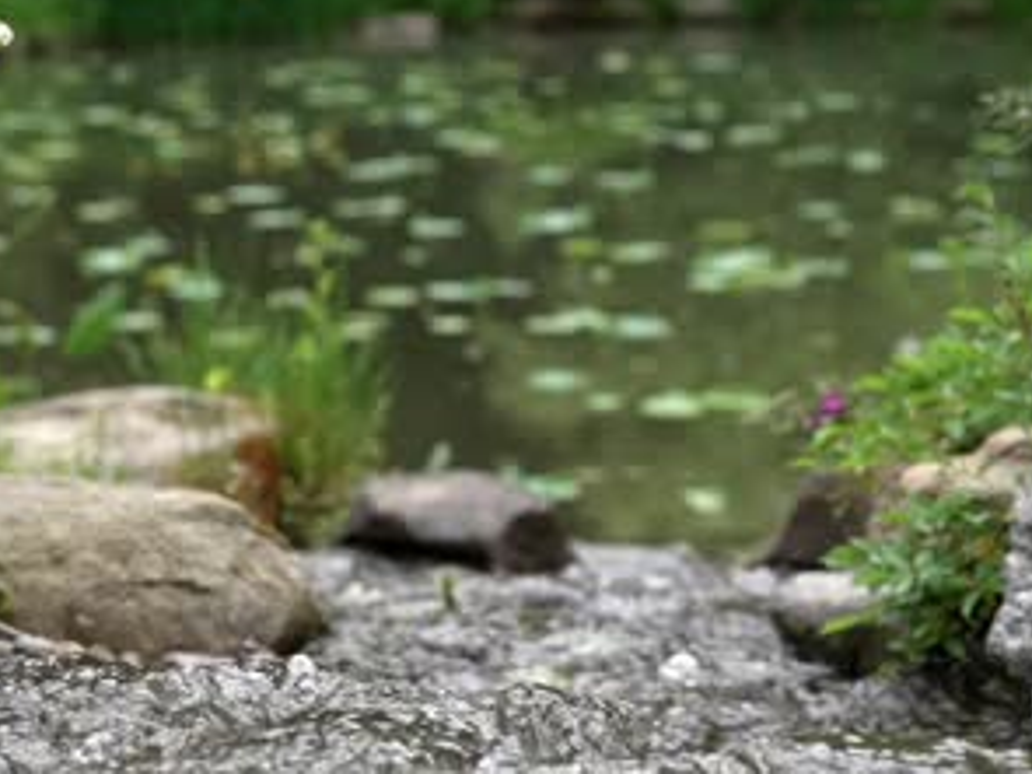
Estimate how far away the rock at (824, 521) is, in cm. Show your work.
Edge pixels: (848, 473), (795, 570)
Real size ≈ 19.3 cm
Apparent size = sqrt((848 - 795)^2 + (570 - 473)^2) = 111 px
Focal length ≈ 2220 px
Distance from the camera = focal length * real size / apparent size = 2220 * 19.3 / 111 = 386.0 cm
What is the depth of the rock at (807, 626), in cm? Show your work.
Edge pixels: (764, 568), (858, 674)
Real size ≈ 20.9 cm
Apparent size = sqrt((858 - 764)^2 + (674 - 568)^2) = 142 px
Distance from the camera = focal length * real size / apparent size = 2220 * 20.9 / 142 = 326.7 cm
